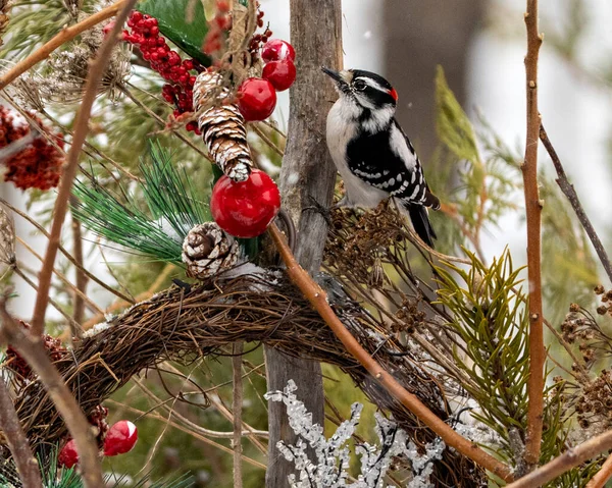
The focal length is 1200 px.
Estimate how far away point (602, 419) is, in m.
0.826
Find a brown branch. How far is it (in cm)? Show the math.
Position in the image: (378, 370)
Edge pixels: (268, 227), (505, 480)
Size in pixels = sqrt((505 - 268)^2 + (480 - 227)^2) = 347 px
Physical size: about 22.5 cm
Distance = focal length * physical size / size in pixels = 1200 * 22.5 / 347 = 77.8 cm
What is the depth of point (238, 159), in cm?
78.2
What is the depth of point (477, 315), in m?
0.778
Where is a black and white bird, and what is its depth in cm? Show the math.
Position in the image: (375, 149)
Edge pixels: (337, 71), (428, 245)
Size in pixels = sqrt((428 - 337)^2 + (245 - 71)^2) = 196 px
Physical size: about 16.8 cm
Distance = focal length * physical size / size in pixels = 1200 * 16.8 / 196 = 102.9 cm
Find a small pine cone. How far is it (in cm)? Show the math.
Position in the image: (222, 127)
Edge pixels: (201, 72), (242, 180)
Size in pixels = sqrt((242 - 201)^2 + (180 - 72)^2) = 116 px
Physical size: about 7.6 cm
Distance = focal length * physical size / size in pixels = 1200 * 7.6 / 116 = 78.6 cm
